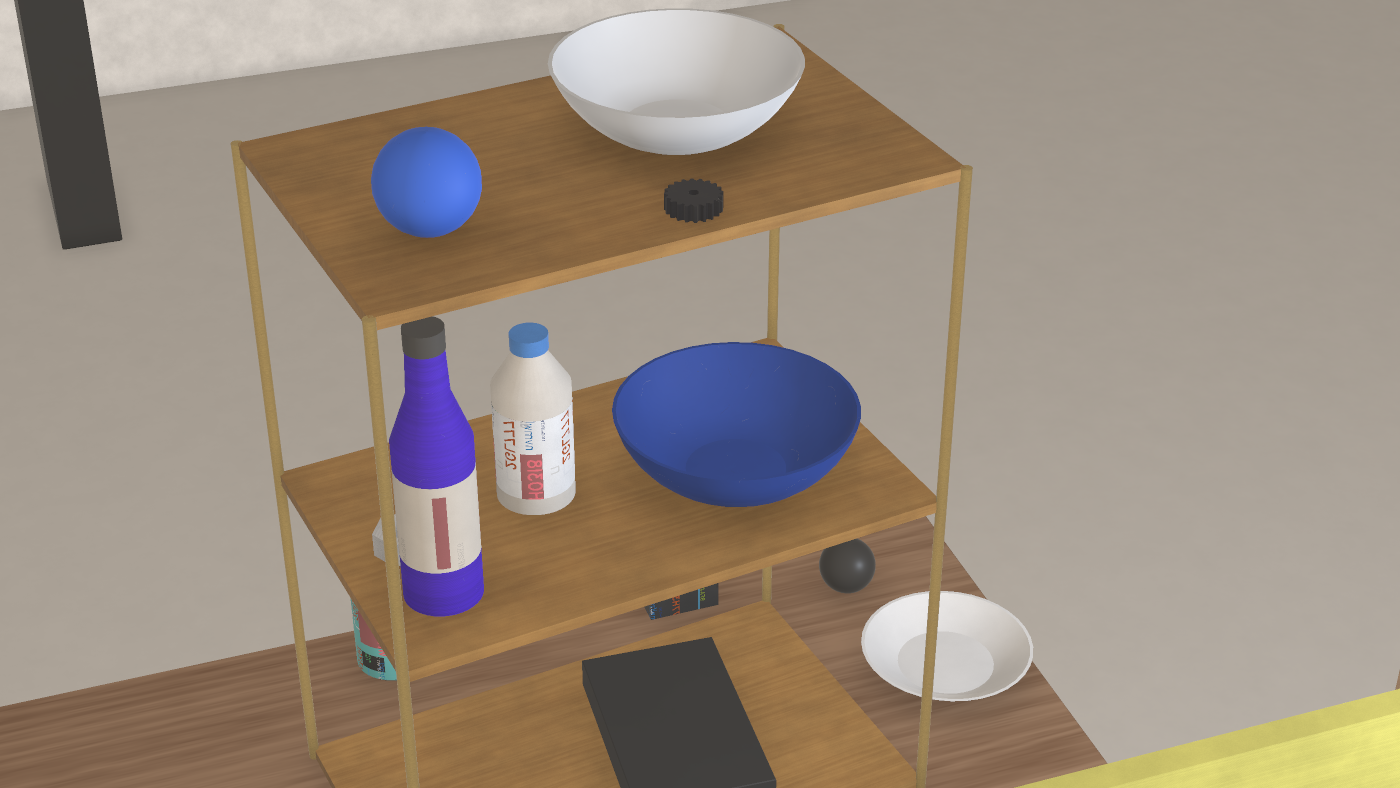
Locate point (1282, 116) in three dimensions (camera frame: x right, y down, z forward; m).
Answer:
(1.314, -0.626, 5.019)

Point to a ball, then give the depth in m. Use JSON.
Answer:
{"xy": [847, 566], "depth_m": 2.107}

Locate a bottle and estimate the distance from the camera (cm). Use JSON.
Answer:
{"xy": [532, 426], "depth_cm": 168.9}

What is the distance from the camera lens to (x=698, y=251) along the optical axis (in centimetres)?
450.5

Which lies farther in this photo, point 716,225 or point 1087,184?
point 1087,184

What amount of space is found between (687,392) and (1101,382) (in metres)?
2.394

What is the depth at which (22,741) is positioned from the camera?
196.6cm

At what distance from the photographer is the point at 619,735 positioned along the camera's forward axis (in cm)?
191.4

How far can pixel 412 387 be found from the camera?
5.056ft

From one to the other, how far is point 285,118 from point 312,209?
3.568m

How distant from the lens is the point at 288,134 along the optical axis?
1632 mm

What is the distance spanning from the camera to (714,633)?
2.075 metres

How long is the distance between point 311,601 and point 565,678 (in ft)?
5.317

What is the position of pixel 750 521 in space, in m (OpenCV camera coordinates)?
(0.039, 0.099, 1.729)

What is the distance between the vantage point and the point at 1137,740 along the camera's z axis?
10.792 feet

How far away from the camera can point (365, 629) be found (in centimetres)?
200.0

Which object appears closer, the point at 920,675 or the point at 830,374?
the point at 830,374

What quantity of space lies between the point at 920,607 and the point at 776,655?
0.150 m

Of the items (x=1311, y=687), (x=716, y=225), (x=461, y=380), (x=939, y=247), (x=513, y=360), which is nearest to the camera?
(x=716, y=225)
